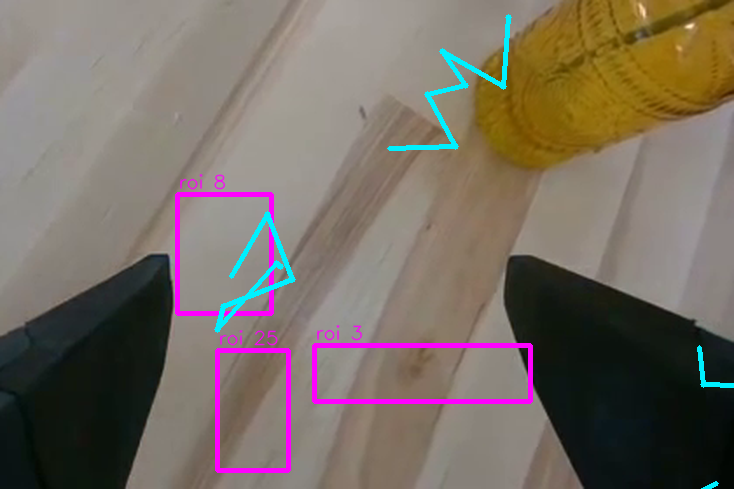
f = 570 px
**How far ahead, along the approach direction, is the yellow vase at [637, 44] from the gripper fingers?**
approximately 0.092 m

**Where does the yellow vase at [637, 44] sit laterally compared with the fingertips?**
right by 0.103 m

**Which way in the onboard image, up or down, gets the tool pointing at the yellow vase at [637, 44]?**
up

